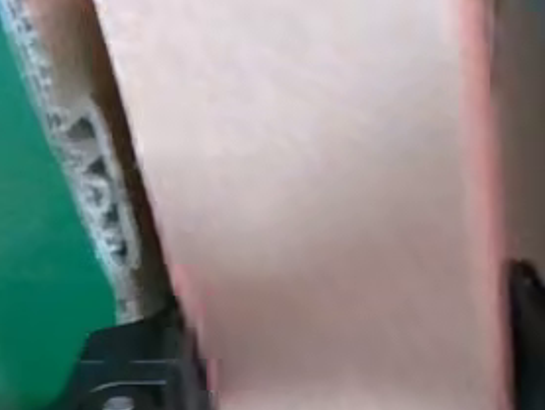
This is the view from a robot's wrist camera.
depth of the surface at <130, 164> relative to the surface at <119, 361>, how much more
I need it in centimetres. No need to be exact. 2
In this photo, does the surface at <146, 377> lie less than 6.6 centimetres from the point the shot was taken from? No.
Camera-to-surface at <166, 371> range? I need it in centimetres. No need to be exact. 13
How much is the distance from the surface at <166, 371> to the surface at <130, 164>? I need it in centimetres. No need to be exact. 4
